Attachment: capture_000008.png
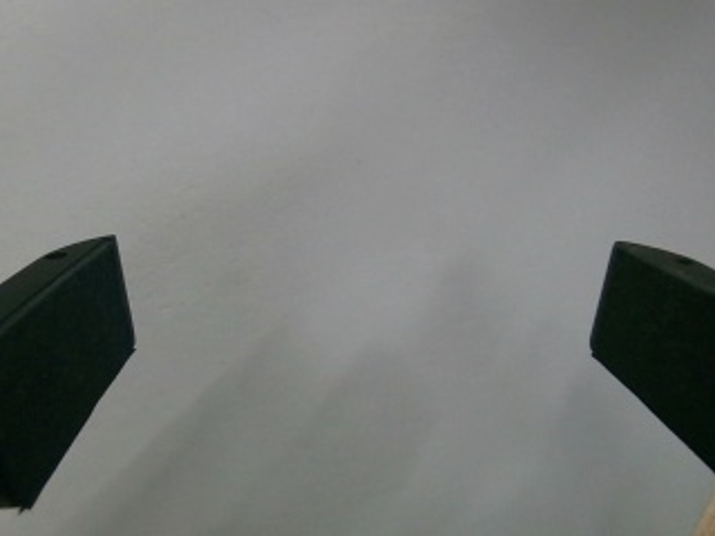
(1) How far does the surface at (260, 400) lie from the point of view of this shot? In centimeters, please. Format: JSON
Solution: {"value_cm": 12.9}
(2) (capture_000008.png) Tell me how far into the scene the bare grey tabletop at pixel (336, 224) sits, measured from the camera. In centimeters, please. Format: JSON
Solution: {"value_cm": 15.6}
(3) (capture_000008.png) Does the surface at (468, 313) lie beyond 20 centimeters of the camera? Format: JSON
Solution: {"value": false}
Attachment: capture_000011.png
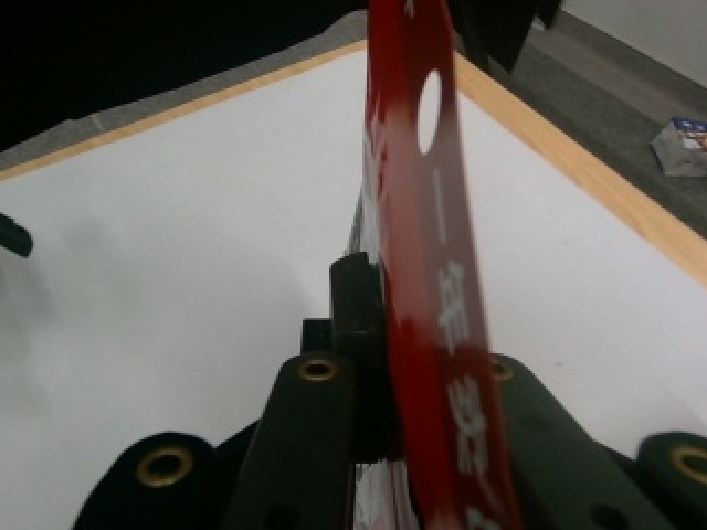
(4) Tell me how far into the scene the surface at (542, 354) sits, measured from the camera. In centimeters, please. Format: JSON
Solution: {"value_cm": 31.6}
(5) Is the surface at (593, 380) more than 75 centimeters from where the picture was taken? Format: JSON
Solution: {"value": false}
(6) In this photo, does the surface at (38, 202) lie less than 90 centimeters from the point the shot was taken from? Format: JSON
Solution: {"value": true}
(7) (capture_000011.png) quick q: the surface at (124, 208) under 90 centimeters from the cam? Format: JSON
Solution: {"value": true}
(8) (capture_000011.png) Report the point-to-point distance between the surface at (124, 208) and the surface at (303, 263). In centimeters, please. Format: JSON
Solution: {"value_cm": 15.3}
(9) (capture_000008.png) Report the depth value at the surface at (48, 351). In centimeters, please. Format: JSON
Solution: {"value_cm": 6.6}
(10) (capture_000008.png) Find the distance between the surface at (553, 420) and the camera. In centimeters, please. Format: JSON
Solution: {"value_cm": 13.1}
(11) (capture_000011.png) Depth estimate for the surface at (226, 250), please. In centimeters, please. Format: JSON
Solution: {"value_cm": 35.4}
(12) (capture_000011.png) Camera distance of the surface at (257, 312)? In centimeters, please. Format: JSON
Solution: {"value_cm": 32.7}
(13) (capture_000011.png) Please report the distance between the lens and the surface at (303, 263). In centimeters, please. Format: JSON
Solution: {"value_cm": 34.9}
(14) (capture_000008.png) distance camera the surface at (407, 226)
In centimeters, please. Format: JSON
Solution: {"value_cm": 15.7}
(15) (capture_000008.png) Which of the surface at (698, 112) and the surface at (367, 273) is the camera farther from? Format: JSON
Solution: {"value": "surface at (698, 112)"}
